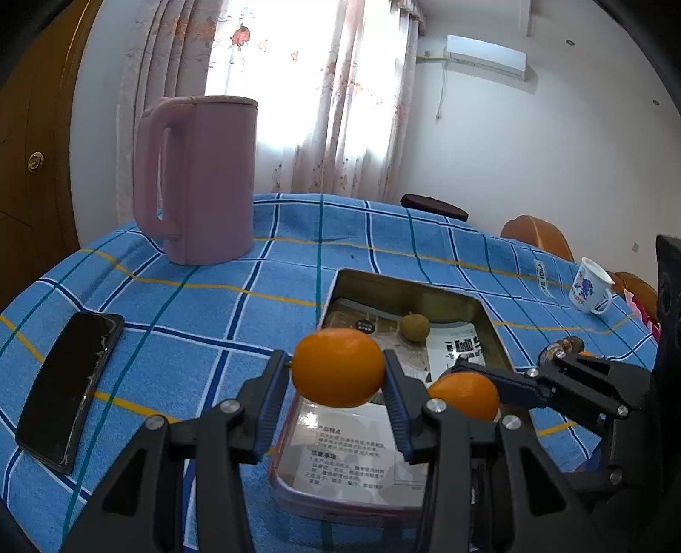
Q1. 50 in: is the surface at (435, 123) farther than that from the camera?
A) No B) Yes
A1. B

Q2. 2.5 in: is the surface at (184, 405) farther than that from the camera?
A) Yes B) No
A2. A

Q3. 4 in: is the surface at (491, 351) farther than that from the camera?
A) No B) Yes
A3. B

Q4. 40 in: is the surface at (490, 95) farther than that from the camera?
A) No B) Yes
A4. B

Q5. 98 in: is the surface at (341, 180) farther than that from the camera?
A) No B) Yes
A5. A

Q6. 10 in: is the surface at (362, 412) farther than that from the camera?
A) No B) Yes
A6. A

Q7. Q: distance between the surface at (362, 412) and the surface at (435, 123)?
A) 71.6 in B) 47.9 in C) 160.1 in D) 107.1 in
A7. D

